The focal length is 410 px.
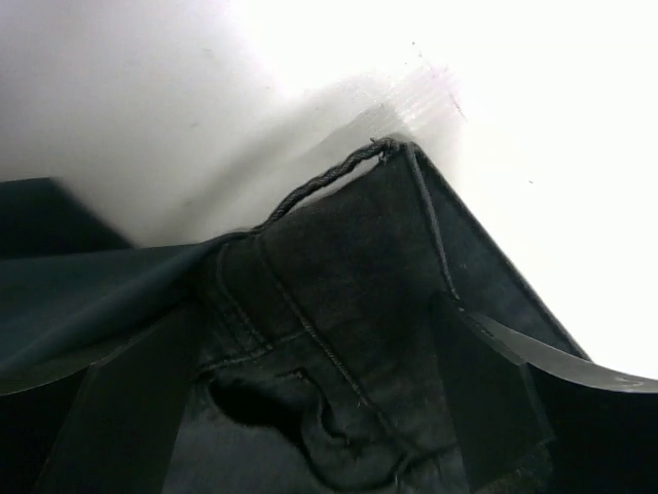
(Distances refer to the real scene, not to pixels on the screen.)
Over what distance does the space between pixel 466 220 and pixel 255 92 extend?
0.085m

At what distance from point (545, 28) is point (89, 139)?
161 mm

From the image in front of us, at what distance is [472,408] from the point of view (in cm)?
10.2

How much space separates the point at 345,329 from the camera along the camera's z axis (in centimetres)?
14.9

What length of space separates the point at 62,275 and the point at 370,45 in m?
0.141

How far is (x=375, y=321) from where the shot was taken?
0.149 m

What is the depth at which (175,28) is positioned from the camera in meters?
0.132

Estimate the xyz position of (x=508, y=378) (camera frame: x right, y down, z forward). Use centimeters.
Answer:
(3.6, 2.6, 8.1)

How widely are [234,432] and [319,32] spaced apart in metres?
0.159

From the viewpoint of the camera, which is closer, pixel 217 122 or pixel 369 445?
pixel 217 122

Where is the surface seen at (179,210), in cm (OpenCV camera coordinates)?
(-6.1, -1.6, 16.3)

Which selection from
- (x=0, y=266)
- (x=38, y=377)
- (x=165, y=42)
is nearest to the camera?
(x=38, y=377)

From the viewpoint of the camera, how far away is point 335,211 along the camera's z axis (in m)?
0.137

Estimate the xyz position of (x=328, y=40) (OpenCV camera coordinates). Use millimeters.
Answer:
(-1, -66, 127)

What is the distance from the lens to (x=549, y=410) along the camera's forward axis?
0.066 metres

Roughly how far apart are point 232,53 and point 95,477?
123 mm

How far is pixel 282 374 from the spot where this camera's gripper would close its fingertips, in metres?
0.033

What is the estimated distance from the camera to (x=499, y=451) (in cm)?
8.6

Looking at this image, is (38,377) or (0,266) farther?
(0,266)

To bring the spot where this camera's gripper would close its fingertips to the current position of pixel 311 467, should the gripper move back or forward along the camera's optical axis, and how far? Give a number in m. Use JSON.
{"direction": "forward", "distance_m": 0.030}

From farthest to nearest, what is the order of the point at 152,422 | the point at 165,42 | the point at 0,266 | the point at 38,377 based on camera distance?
the point at 0,266
the point at 165,42
the point at 152,422
the point at 38,377

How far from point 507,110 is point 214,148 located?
10.1cm

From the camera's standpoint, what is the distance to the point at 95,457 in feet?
0.258

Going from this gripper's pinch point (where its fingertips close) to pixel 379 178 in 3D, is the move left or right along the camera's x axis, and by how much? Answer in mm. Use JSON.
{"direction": "right", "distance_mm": 21}

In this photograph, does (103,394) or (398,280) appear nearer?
(103,394)

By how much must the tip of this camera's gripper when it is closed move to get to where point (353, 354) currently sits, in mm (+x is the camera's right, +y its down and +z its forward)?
(13, 20, 3)

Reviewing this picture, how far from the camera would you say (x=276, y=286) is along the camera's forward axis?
14.3cm
